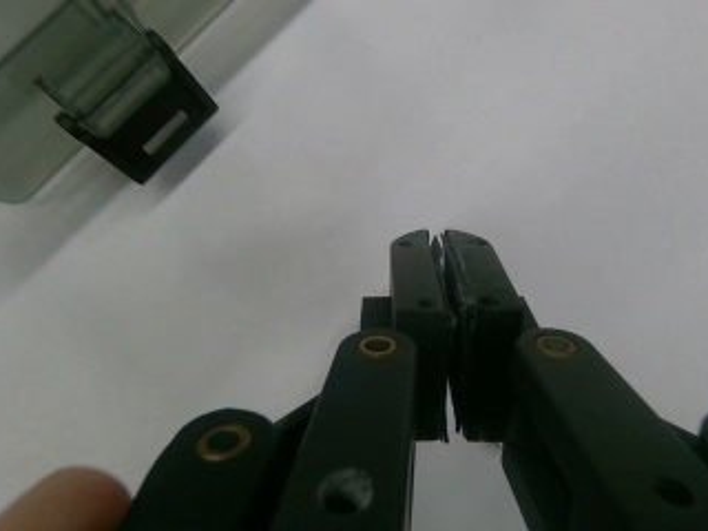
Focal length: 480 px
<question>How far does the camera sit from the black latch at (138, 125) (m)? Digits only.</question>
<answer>0.109</answer>
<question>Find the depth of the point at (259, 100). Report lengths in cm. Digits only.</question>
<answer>13.1</answer>
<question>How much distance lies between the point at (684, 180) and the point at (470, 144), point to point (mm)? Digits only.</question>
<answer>71</answer>
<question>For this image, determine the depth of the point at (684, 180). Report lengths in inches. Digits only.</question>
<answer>5.6</answer>
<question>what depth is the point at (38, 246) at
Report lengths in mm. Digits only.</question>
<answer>125</answer>
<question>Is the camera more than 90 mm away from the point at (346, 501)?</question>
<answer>no</answer>
